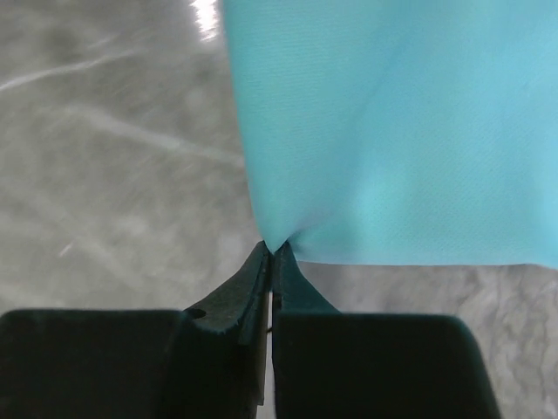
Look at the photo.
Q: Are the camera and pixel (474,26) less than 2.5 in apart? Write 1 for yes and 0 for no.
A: 0
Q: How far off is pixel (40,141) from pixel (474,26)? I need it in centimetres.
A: 21.3 cm.
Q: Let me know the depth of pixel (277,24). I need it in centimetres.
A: 14.0 cm.
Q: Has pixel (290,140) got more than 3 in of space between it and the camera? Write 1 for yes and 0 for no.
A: 1
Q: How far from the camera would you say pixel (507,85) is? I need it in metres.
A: 0.149 m.
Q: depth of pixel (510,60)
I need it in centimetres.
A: 14.5 cm.
